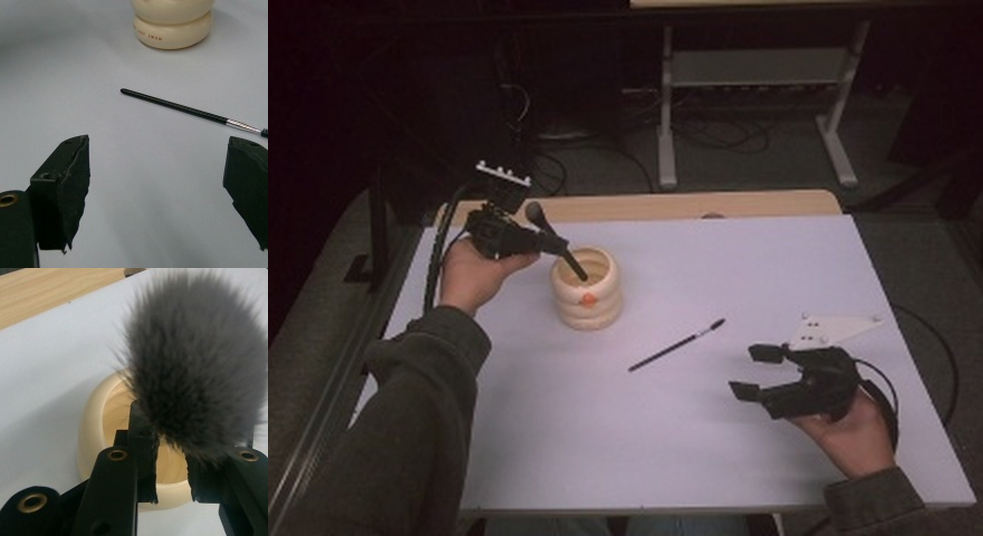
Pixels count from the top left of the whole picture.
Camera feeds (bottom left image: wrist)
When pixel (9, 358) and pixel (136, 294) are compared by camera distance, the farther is pixel (136, 294).
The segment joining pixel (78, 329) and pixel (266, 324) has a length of 30.4 centimeters.
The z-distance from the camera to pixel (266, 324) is 39.0 centimeters.
